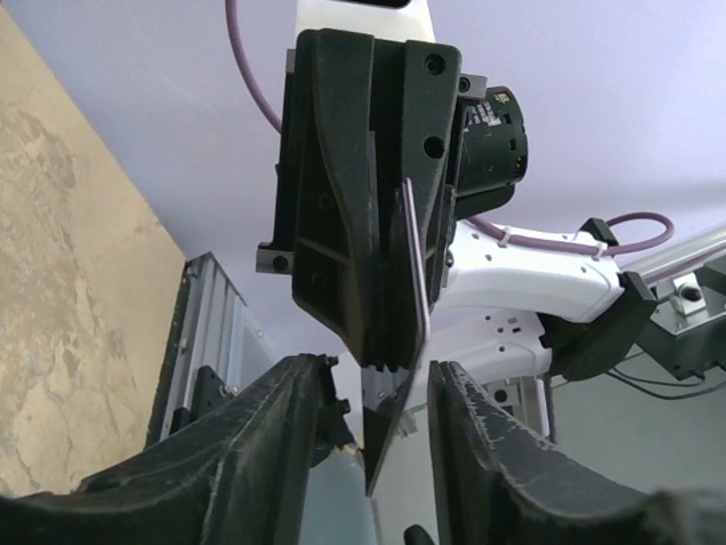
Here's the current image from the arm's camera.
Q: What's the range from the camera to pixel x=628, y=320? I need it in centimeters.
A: 45.8 cm.
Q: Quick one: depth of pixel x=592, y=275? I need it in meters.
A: 0.437 m.
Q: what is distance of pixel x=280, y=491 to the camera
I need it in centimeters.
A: 10.5 cm.
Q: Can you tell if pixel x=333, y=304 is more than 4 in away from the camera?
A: Yes.
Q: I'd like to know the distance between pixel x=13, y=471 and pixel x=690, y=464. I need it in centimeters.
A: 315.1 cm.
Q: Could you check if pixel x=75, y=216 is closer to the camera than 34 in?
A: Yes.
